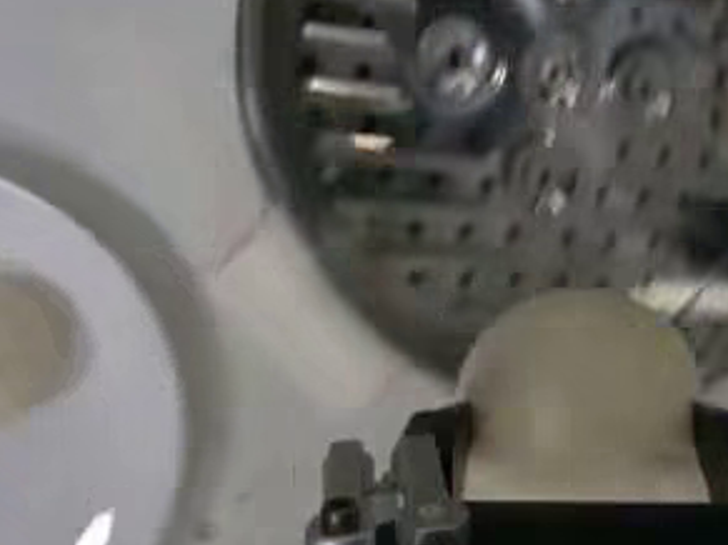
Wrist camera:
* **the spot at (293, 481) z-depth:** 550 millimetres
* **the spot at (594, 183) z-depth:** 395 millimetres
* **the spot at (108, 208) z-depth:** 508 millimetres
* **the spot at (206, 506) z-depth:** 543 millimetres
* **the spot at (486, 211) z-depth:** 393 millimetres
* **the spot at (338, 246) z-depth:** 362 millimetres
